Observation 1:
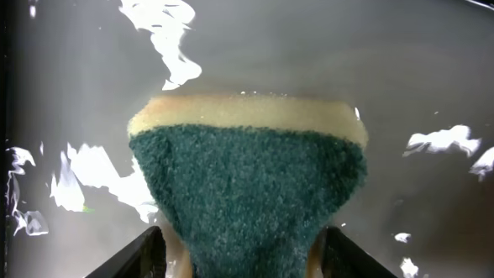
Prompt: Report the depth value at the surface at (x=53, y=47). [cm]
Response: 7.7

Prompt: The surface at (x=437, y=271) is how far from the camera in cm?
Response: 9.6

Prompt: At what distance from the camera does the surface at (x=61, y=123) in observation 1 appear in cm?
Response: 8.5

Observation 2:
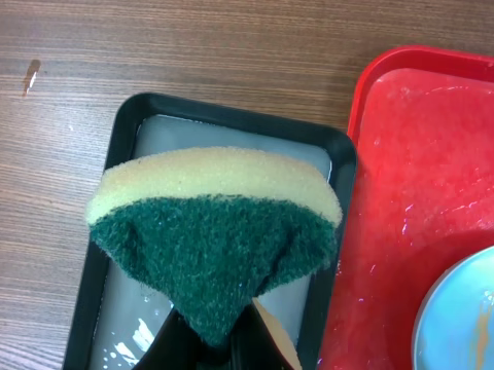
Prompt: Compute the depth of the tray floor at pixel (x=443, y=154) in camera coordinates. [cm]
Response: 29.7

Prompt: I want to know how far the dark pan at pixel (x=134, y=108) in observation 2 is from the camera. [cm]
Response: 26.0

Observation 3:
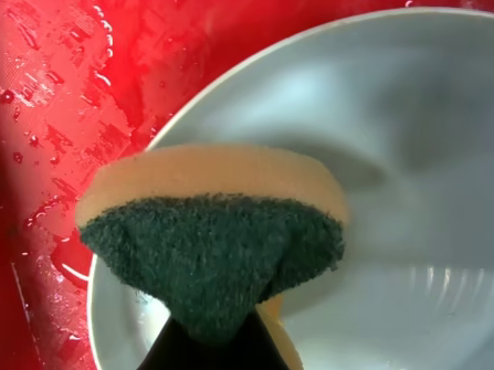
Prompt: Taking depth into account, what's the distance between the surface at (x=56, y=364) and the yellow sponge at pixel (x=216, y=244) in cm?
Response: 11.3

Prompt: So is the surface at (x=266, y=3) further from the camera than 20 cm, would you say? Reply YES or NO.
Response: NO

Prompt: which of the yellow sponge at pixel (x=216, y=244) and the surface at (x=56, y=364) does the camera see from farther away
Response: surface at (x=56, y=364)

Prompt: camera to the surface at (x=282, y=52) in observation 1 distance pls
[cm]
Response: 7.4

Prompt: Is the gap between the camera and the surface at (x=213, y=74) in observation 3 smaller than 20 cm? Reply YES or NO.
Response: YES

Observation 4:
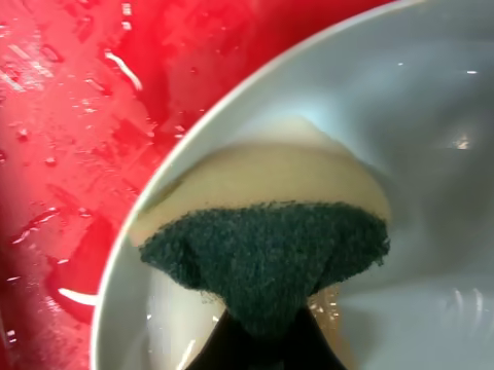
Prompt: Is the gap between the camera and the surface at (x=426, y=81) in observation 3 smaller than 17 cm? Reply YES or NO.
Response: YES

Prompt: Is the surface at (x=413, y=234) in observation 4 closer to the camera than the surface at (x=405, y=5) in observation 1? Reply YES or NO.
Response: NO

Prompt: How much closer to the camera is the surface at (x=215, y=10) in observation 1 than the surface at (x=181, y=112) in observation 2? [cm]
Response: 20.4

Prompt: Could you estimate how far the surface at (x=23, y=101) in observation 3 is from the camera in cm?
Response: 10.3

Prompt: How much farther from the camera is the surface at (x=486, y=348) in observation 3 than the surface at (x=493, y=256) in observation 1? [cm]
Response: 6.0

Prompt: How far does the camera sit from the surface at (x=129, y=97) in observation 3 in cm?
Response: 10.7

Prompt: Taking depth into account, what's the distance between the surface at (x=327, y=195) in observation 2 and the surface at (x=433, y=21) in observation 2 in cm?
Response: 31.7

